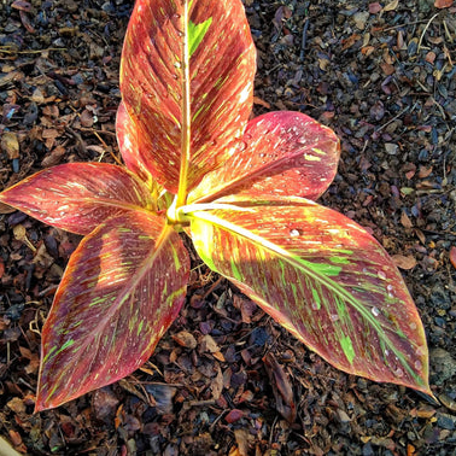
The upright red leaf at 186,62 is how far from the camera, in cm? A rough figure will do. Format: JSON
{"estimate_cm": 62}

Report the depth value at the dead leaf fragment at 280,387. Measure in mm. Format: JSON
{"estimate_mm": 721}

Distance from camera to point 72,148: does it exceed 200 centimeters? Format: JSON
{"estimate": false}

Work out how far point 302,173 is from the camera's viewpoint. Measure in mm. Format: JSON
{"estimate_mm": 679}

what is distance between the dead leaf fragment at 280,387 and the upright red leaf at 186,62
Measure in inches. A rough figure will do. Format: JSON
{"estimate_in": 12}

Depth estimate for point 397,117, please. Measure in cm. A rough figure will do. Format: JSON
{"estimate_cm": 85}

